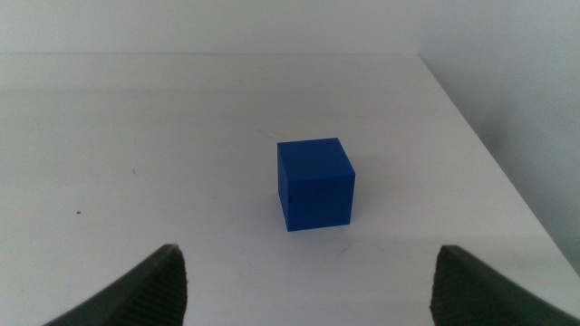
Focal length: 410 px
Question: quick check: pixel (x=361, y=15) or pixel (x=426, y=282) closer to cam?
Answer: Pixel (x=426, y=282) is in front.

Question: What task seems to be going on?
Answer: Picking up a block

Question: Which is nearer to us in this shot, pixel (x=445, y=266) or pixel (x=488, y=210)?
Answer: The closer one is pixel (x=445, y=266).

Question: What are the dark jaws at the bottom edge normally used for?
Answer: They are used for gripping and holding objects.

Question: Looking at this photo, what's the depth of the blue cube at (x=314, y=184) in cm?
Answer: About 29 cm.

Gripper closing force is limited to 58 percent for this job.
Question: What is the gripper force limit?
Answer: The gripper force limit is 58 percent.

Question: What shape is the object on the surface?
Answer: A cube

